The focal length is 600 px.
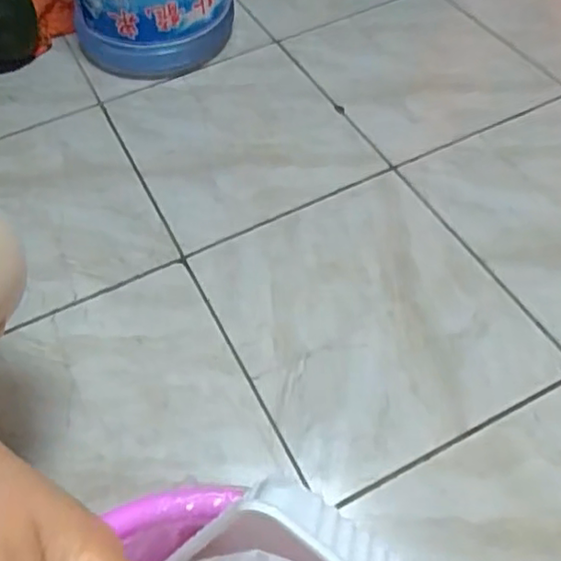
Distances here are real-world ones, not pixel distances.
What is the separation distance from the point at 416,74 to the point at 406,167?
0.17 metres

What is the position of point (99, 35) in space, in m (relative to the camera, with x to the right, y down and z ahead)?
(-0.262, -0.357, 0.813)

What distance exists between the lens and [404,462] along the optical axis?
0.63 m

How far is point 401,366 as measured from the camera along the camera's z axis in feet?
2.21

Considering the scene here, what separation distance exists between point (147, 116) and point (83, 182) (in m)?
0.14

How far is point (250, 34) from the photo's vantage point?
94.6cm

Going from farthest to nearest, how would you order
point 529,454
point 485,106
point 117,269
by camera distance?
point 485,106, point 117,269, point 529,454

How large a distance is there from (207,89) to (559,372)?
56.1 cm

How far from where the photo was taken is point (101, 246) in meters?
0.72

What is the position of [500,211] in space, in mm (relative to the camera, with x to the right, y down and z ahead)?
(256, -86, 765)

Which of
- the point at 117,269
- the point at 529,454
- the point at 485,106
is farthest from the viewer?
the point at 485,106

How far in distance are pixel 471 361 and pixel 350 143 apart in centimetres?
31.6

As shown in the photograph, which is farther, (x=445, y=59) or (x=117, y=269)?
(x=445, y=59)

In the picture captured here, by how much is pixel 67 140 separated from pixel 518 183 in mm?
590

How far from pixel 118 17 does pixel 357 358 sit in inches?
21.27

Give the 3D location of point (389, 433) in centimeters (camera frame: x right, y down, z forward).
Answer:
(10.0, 14.3, 64.3)

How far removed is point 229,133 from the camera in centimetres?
82.3

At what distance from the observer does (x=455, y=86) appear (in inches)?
34.46

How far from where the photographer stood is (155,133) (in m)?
0.82

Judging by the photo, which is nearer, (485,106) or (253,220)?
(253,220)

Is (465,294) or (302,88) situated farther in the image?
(302,88)

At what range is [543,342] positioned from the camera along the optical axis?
0.70 meters

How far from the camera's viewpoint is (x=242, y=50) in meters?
0.92
